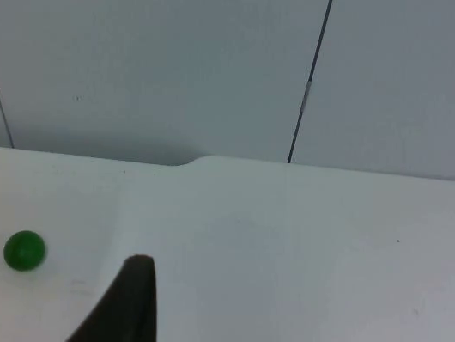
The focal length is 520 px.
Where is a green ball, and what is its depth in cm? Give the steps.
Position in the image: (24, 251)
Edges: (21, 231), (27, 270)
Apparent span = √((27 - 21)² + (270 - 231)²) = 39 px
Real span ≈ 4.4 cm
Distance = focal length × real span / apparent span = 520 × 4.4 / 39 = 58.7 cm
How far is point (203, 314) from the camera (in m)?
0.567
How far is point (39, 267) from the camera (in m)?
0.604
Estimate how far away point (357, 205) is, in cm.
68.2
